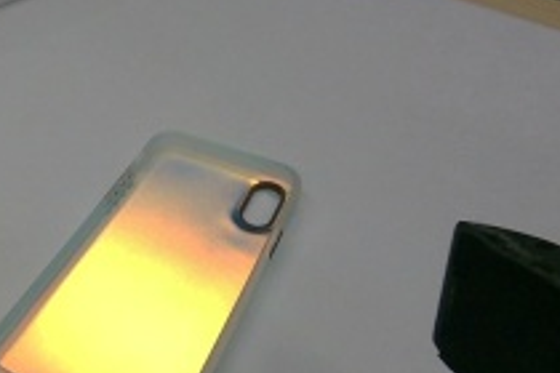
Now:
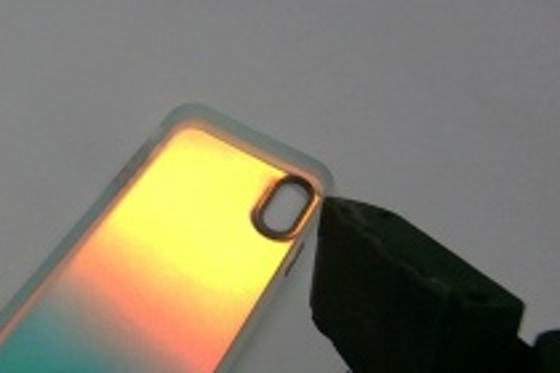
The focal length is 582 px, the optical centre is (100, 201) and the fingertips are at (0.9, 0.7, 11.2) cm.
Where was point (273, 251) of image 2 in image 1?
[254, 241]
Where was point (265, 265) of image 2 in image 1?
[249, 252]
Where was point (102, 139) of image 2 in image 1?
[92, 168]
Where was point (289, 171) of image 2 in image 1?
[261, 179]
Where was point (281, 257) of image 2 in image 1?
[262, 244]
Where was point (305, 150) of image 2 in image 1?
[273, 158]
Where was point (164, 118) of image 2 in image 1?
[144, 146]
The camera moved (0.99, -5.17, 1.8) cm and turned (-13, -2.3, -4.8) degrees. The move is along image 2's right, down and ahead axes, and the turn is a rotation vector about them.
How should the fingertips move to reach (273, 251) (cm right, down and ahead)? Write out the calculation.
In image 1: (254, 241)
Lens distortion: small
Corrected for the turn = (254, 241) rotated by (13, 2.3, 4.8) degrees = (282, 122)
Parallax in y = 122 - 251 = -129 px
Pixels from centre = 122 - 201 = -79 px
Depth = (focal length × move down - pixels from centre × move ahead) / parallax = (582 × (-5.17) - (-79) × 1.8) / (-129) = (-3008.94 - (-142.2)) / (-129) = -2866.74 / (-129) = 22.2 cm
Right of the camera = (x - centre x) × depth / focal length = (273 - 100) × 22.2 / 582 = 6.6 cm
Down from the camera = (y - centre y) × depth / focal length = (251 - 201) × 22.2 / 582 = 1.9 cm
Offset = (right, down, depth) - fingertips = (6.6, 1.9, 22.2) - (0.9, 0.7, 11.2) = (5.7, 1.2, 11.0) cm
Would the fingertips close on that exact spot? no
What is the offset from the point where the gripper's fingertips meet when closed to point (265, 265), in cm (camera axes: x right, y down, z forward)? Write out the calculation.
In image 1: (249, 252)
Lens distortion: small
Corrected for the turn = (249, 252) rotated by (13, 2.3, 4.8) degrees = (276, 133)
Parallax in y = 133 - 265 = -132 px
Pixels from centre = 133 - 201 = -68 px
Depth = (focal length × move down - pixels from centre × move ahead) / parallax = (582 × (-5.17) - (-68) × 1.8) / (-132) = (-3008.94 - (-122.4)) / (-132) = -2886.54 / (-132) = 21.9 cm
Right of the camera = (x - centre x) × depth / focal length = (265 - 100) × 21.9 / 582 = 6.2 cm
Down from the camera = (y - centre y) × depth / focal length = (265 - 201) × 21.9 / 582 = 2.4 cm
Offset = (right, down, depth) - fingertips = (6.2, 2.4, 21.9) - (0.9, 0.7, 11.2) = (5.3, 1.7, 10.7) cm
Would the fingertips close on that exact spot? no
